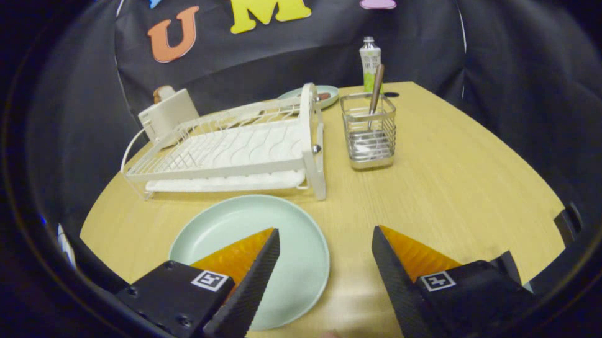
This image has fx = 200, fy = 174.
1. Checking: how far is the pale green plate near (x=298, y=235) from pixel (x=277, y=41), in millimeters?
Best guess: 774 millimeters.
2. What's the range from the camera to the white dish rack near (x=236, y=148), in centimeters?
Estimated at 43.8 centimeters.
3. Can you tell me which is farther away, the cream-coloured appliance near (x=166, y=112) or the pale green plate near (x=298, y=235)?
The cream-coloured appliance sits farther back.
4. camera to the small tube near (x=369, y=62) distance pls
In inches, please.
Looks like 17.1 inches.
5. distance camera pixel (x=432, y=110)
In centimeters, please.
It's roughly 42.3 centimeters from the lens.
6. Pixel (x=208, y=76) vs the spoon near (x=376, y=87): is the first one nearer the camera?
No
